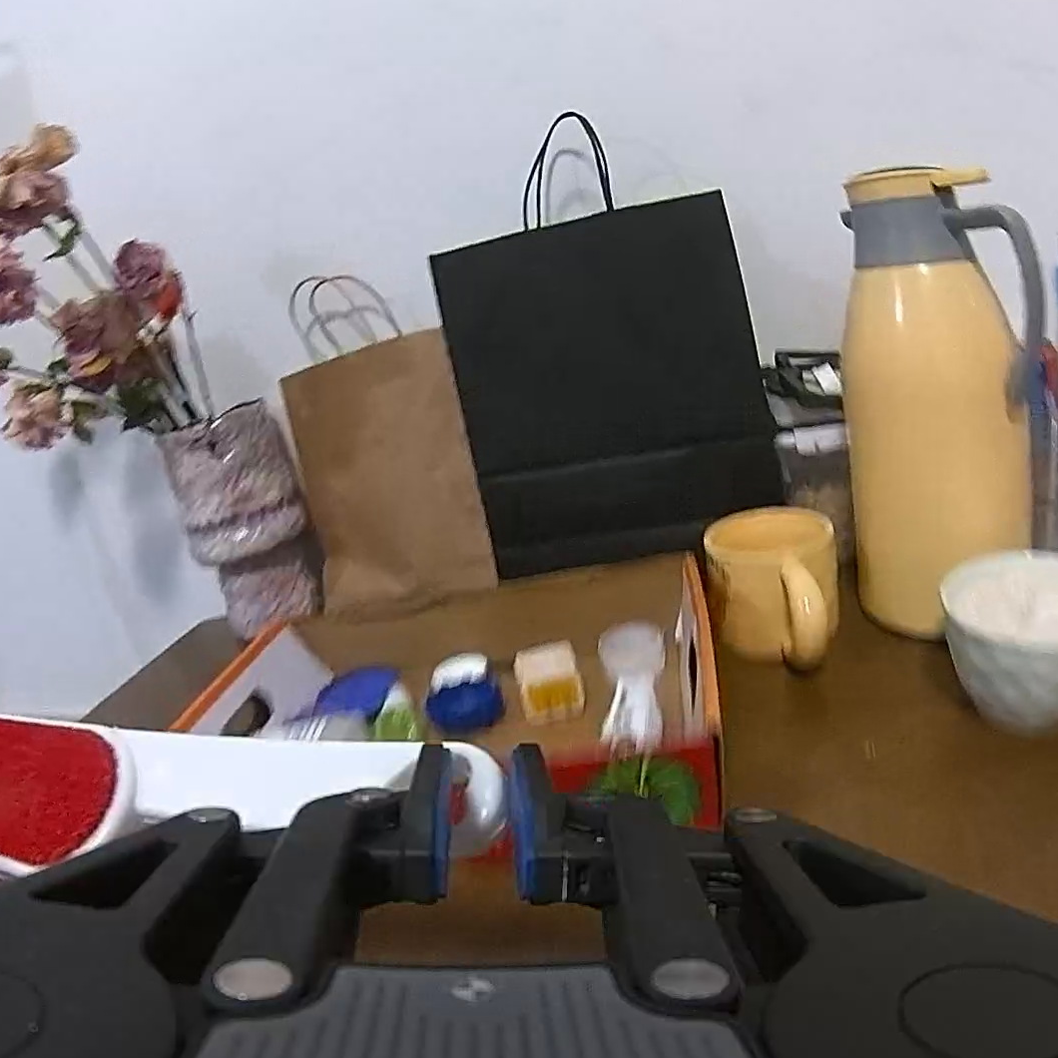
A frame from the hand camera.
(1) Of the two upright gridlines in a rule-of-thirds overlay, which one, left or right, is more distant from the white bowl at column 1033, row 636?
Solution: Left
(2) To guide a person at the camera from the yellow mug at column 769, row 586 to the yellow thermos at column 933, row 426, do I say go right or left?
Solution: Right
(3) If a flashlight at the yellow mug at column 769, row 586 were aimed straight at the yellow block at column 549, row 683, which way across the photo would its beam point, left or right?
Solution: Left
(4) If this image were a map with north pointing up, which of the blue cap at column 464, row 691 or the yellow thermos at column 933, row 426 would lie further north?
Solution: The yellow thermos
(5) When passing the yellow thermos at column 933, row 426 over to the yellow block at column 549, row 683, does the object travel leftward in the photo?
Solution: Yes
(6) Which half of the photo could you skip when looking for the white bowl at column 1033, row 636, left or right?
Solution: Left
